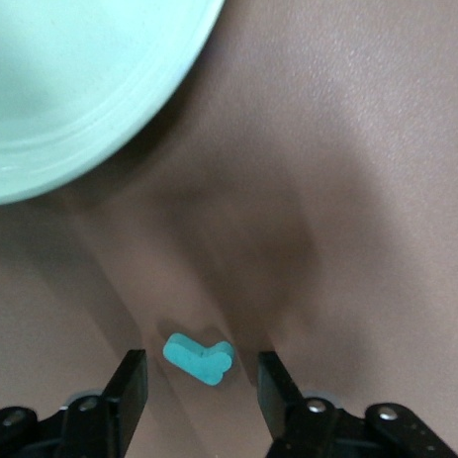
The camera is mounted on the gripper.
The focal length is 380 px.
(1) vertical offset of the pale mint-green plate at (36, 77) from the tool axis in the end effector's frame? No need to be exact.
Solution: 12 cm up
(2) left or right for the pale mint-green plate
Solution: left
